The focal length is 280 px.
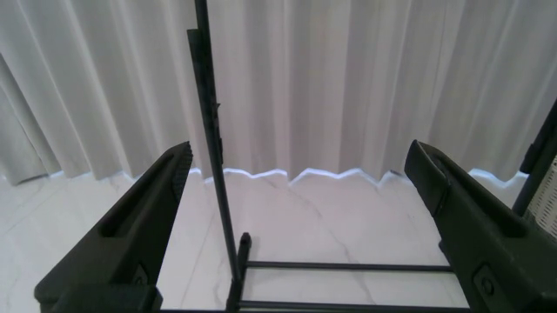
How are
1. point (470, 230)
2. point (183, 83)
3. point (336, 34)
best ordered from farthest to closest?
point (183, 83)
point (336, 34)
point (470, 230)

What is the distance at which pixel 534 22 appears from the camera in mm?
1023

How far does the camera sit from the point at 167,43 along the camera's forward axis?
115.0 cm

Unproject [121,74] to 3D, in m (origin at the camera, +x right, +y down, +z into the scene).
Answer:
(-0.675, -0.367, 1.209)

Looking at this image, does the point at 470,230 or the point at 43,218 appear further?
the point at 43,218

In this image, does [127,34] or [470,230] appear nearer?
[470,230]

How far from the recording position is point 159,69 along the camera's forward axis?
1.200 m

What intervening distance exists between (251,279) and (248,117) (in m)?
0.686

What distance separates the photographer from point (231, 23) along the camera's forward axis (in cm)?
108.9

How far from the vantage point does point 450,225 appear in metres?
0.161

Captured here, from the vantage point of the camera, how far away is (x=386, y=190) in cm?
130.4

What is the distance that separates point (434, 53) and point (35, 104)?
1.719 metres

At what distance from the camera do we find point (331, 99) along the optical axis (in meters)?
1.225

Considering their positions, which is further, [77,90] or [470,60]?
[77,90]

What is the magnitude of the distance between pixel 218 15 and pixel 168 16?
198mm

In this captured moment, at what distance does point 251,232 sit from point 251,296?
27.0 centimetres

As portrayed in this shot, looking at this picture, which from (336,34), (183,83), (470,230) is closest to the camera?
(470,230)

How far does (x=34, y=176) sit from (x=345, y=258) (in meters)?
1.571

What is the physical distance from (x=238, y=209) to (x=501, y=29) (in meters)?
1.232

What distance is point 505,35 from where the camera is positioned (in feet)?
3.412

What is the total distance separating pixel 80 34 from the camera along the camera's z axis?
3.582 ft

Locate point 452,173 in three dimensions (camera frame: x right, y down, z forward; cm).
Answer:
(10.8, 0.9, 17.3)

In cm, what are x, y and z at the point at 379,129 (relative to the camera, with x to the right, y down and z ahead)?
(45.6, -13.2, 125.0)
